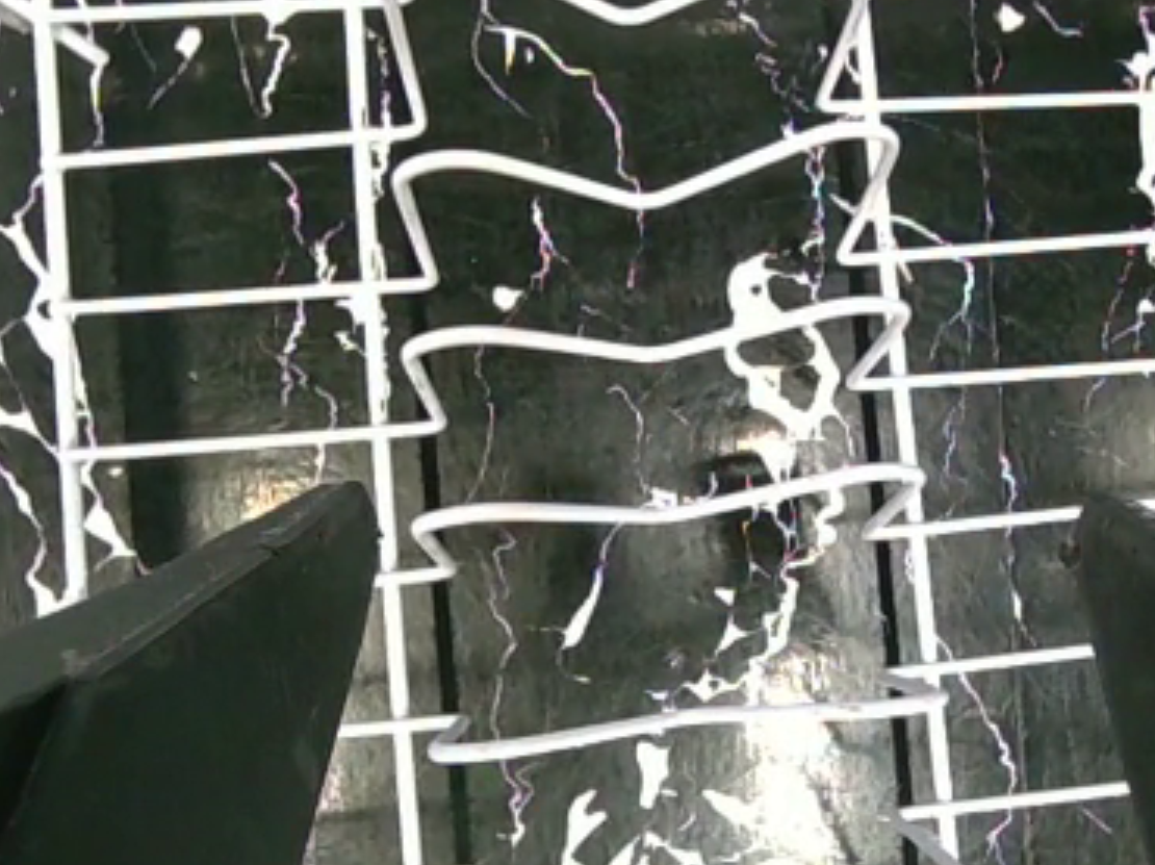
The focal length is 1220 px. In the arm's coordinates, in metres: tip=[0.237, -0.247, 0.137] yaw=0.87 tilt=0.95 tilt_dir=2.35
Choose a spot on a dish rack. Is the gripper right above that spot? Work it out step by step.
Dish rack: pixel (76, 32)
Where the gripper would land: (664, 504)
Gap right in the image: about -0.130 m
Gap up in the image: about 0.101 m
Image right, in the arm's axes = (cos(yaw), sin(yaw)) = (cos(0.87), sin(0.87)) = (0.645, 0.764)
Image up, in the arm's axes = (-sin(yaw), cos(yaw)) = (-0.764, 0.645)
Move = gap right * image right + gap up * image up = -0.130 * (0.645, 0.764) + 0.101 * (-0.764, 0.645) = (-0.161, -0.034) m
Goal = tip + move = (0.237, -0.247) + (-0.161, -0.034) = (0.076, -0.281) m
Distance to move = sqrt((-0.161)^2 + (-0.034)^2) = 0.165 m
Lined up (within 0.02 m)? 0.165 >= 0.02, so no
